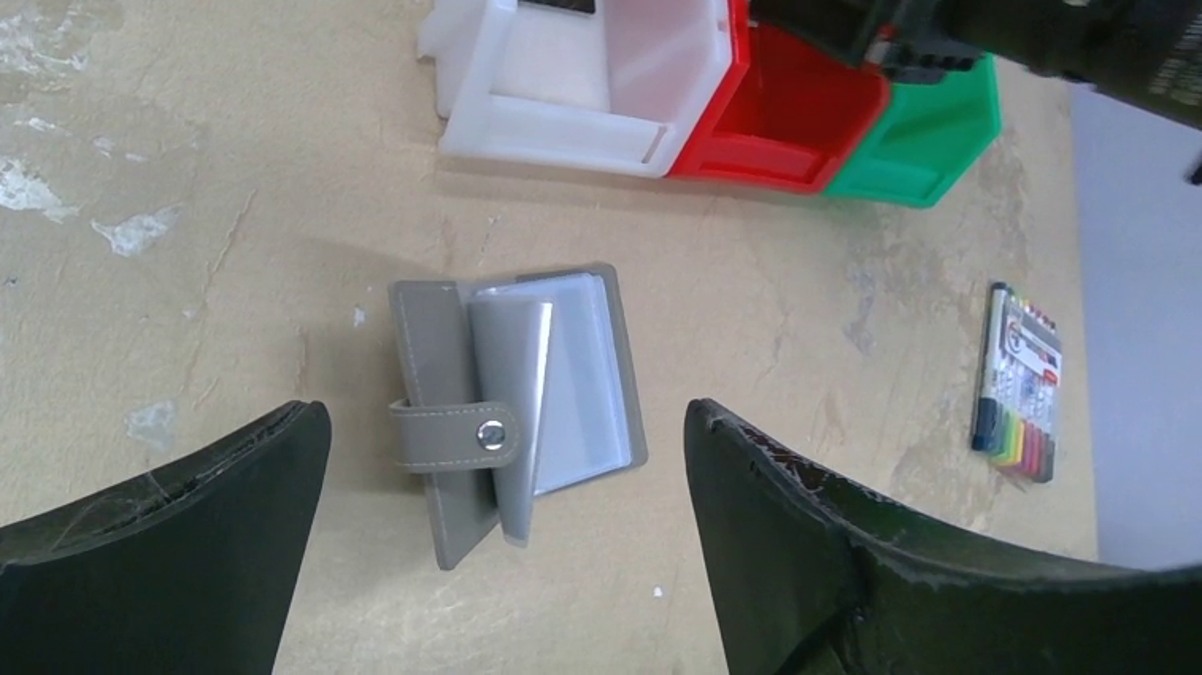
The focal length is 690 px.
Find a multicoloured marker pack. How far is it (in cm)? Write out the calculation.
Location: (1021, 345)
Edges: (1010, 472), (1031, 303)
Size in pixels = sqrt((1031 - 1010)^2 + (472 - 303)^2) = 170 px
Physical size ≈ 14.5 cm
Distance = focal length * physical size / size in pixels = 690 * 14.5 / 170 = 58.9 cm
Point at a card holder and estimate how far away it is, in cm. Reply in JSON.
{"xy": [540, 408], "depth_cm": 25.9}
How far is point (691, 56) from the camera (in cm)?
31.1
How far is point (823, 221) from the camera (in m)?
0.452
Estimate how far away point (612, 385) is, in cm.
33.0
